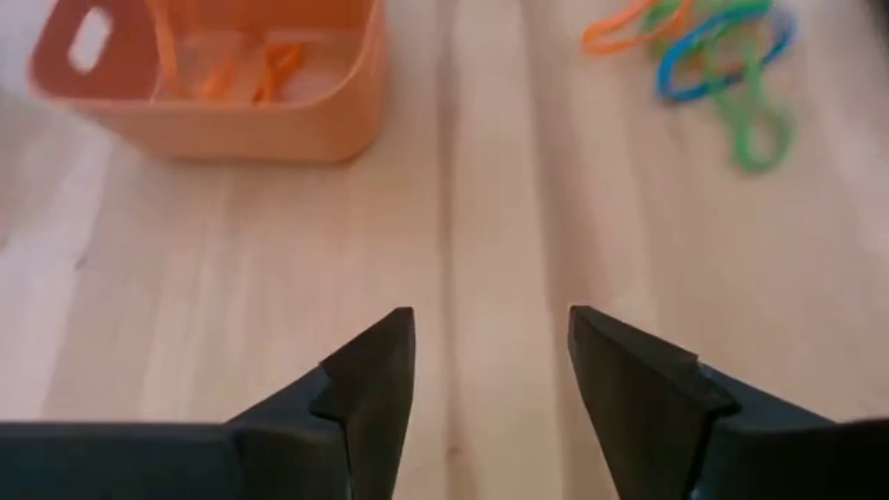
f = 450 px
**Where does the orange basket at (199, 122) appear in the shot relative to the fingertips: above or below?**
above

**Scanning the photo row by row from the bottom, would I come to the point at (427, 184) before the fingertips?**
no

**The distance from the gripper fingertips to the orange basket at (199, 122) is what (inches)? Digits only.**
6.4

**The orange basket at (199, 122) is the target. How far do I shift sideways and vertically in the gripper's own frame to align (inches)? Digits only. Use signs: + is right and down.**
-4.6, -1.7

